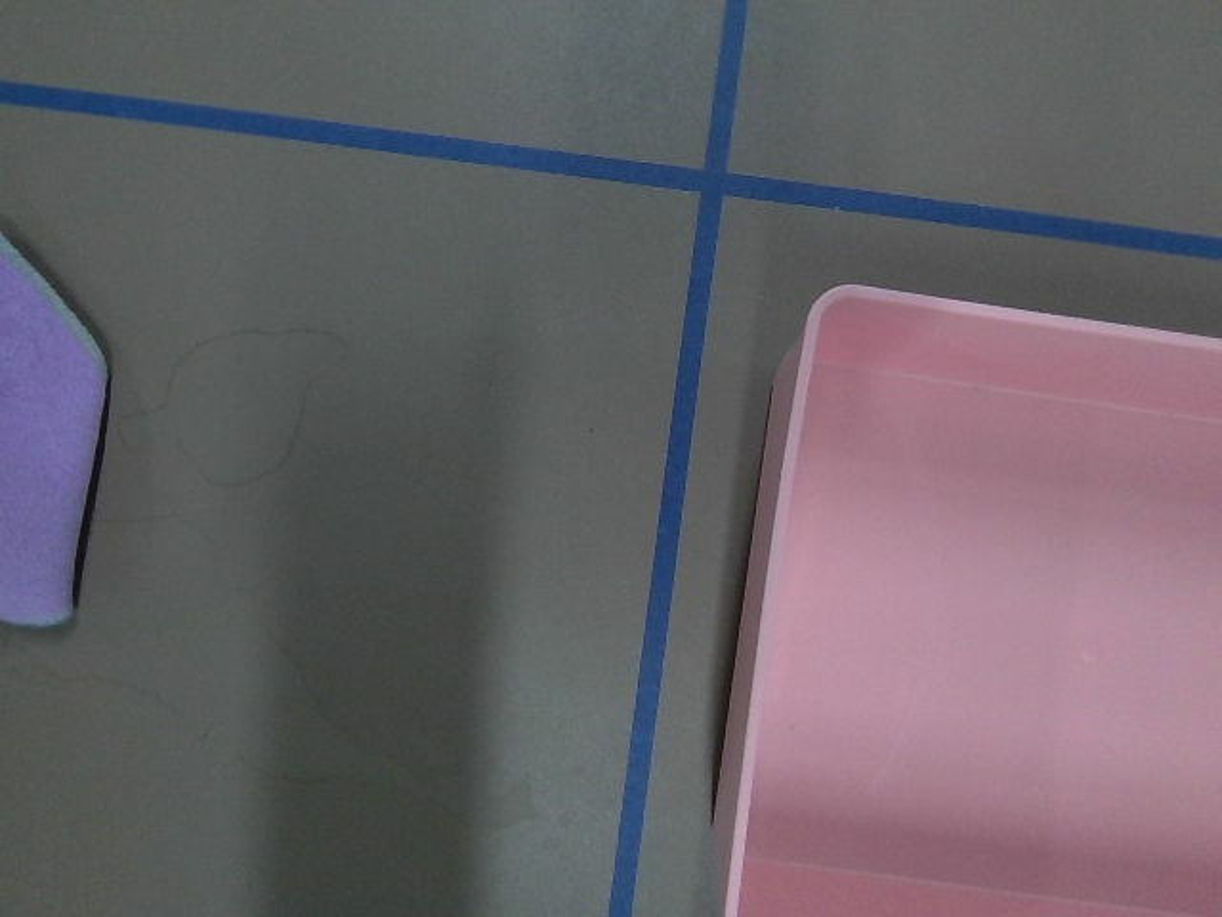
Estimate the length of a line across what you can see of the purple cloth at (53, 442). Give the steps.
Physical size ≈ 14.3 cm
Edges: (53, 293), (53, 623)
Apparent size = 623 - 293 = 330 px
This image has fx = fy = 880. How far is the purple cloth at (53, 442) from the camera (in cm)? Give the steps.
Distance = focal length * physical size / apparent size = 880 * 14.3 / 330 = 38.1 cm
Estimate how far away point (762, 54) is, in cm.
40.1
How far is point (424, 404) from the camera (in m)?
0.396
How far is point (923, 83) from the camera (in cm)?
40.1
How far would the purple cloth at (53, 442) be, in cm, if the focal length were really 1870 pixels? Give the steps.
Distance = focal length * physical size / apparent size = 1870 * 14.3 / 330 = 81.0 cm
